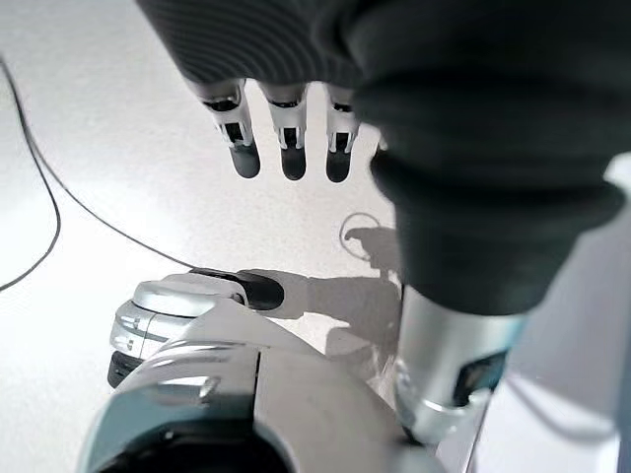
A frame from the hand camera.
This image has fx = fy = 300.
**Question:** What is the distance between the camera and the spot at (140, 116)? (Unit: metres) Use a full sentence.
**Answer:** The distance between the lens and the spot at (140, 116) is 0.622 m.

**Question:** Can you tell how far the spot at (90, 344) is from the camera? (Unit: metres) Use a full sentence.
**Answer:** As far as I can tell, the spot at (90, 344) is 0.559 m from the camera.

**Question:** the depth at the spot at (110, 265)? (Unit: metres) Use a full sentence.
**Answer:** From the viewpoint of this photo, the spot at (110, 265) is 0.582 m away.

**Question:** Answer this for the image: the spot at (125, 250) closer to the camera than the spot at (376, 204)? True or false?
**Answer:** true

**Question:** Camera distance of the spot at (62, 450)? (Unit: metres) Use a full sentence.
**Answer:** The depth of the spot at (62, 450) is 0.535 m.

**Question:** How far is the spot at (61, 162) from where the picture was taken? (Unit: metres) Use a full sentence.
**Answer:** Along the camera's viewing axis, the spot at (61, 162) is 0.583 m out.

